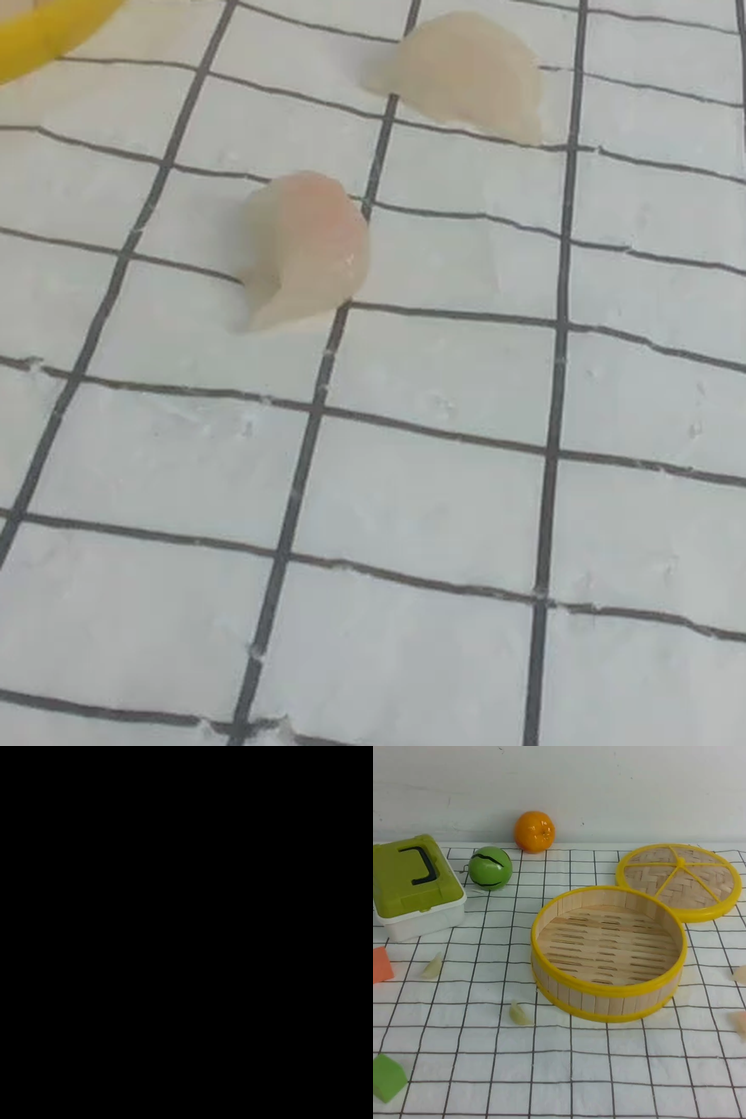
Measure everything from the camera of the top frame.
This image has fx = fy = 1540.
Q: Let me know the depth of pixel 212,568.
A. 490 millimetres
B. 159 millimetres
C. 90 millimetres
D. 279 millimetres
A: D. 279 millimetres
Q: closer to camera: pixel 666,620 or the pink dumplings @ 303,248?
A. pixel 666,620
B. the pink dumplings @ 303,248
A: A. pixel 666,620
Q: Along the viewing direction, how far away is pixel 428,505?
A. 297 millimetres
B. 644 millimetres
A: A. 297 millimetres
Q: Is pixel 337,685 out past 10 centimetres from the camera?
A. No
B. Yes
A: B. Yes
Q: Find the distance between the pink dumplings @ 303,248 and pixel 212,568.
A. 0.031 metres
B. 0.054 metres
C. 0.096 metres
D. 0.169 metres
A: C. 0.096 metres
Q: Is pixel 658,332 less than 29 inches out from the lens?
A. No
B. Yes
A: B. Yes
